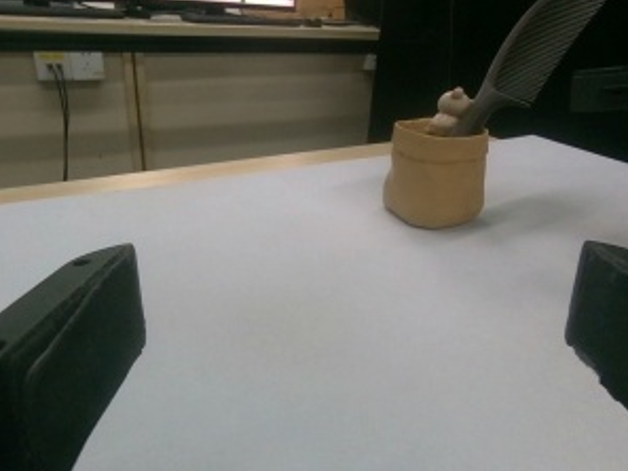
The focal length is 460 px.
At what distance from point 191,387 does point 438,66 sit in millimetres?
1321

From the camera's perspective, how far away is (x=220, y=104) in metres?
1.522

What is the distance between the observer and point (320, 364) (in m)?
0.232

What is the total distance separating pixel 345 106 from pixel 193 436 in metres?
1.679

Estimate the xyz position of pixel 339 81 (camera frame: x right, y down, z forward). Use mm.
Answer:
(93, -571, 1695)

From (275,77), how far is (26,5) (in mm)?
819

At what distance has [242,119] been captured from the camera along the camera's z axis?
1.583 metres

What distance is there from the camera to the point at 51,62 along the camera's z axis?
120.8 cm

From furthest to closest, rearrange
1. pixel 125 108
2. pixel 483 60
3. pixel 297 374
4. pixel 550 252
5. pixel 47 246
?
pixel 125 108
pixel 483 60
pixel 550 252
pixel 47 246
pixel 297 374

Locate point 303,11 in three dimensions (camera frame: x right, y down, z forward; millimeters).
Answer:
(-44, -914, 1860)

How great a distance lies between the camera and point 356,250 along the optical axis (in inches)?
13.33

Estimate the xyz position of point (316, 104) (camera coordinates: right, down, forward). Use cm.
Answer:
(0.7, -48.4, 169.3)

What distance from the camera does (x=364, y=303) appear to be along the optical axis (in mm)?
281

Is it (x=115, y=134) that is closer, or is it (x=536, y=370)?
(x=536, y=370)

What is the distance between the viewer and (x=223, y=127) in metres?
1.564

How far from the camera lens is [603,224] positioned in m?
0.410

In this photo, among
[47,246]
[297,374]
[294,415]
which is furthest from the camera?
[47,246]

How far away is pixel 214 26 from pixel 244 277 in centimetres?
128.0

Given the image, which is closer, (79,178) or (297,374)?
(297,374)

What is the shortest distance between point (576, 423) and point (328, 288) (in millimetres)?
147

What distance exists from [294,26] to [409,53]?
401mm

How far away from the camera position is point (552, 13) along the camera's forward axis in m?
0.344

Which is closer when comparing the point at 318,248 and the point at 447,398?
the point at 447,398
